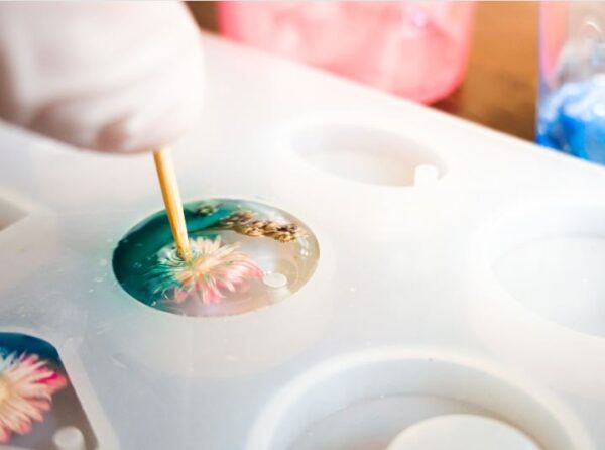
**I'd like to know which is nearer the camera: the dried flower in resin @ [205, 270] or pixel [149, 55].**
pixel [149, 55]

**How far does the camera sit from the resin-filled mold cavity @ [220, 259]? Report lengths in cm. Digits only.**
21.3

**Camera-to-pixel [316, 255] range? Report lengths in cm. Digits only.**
21.4

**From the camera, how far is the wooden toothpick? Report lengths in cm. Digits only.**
20.1

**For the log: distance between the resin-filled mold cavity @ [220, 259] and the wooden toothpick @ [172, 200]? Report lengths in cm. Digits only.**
1.7

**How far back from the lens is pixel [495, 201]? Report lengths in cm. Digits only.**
22.9

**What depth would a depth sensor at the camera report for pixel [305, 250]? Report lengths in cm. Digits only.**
21.5

